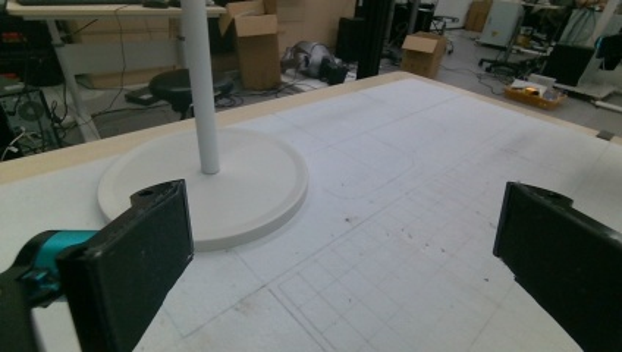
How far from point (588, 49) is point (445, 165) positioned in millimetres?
3504

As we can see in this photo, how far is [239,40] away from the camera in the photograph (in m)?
2.156

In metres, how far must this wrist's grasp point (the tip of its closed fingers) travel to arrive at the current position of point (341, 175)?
0.258

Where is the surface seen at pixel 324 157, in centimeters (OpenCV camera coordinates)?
(1.7, -2.3, 40.1)

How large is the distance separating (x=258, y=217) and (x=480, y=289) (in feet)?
0.624

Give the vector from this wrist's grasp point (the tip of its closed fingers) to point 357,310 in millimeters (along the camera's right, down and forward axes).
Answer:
(23, 88, 113)

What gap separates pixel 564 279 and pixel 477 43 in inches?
227.33

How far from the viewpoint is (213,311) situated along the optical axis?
0.711 feet

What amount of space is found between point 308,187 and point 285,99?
0.265 metres

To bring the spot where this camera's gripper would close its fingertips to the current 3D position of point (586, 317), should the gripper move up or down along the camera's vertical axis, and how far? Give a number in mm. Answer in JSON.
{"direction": "down", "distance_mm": 21}

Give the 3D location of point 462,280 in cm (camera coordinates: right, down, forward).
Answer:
(12.2, 8.5, 25.6)

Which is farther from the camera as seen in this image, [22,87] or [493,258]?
[22,87]

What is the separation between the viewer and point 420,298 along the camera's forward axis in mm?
239

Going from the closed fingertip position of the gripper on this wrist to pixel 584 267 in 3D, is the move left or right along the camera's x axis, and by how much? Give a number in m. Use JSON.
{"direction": "right", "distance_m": 0.046}

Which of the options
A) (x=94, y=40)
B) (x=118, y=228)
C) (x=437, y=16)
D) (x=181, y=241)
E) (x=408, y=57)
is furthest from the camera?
(x=437, y=16)

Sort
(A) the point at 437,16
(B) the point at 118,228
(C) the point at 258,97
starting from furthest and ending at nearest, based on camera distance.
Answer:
(A) the point at 437,16, (C) the point at 258,97, (B) the point at 118,228

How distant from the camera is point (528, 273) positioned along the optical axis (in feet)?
0.260

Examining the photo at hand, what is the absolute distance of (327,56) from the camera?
8.527 feet

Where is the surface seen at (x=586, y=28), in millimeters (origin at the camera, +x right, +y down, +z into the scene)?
(2571, -1380, 2963)

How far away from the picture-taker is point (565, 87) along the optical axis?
2.919 meters

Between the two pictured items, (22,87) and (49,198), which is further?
(22,87)

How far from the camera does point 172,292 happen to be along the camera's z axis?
22.6 centimetres

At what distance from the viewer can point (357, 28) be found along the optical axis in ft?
10.212

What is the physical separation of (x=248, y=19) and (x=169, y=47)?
1.781 ft

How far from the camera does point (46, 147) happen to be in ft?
4.401

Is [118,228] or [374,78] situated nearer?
[118,228]

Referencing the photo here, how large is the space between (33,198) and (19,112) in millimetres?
1303
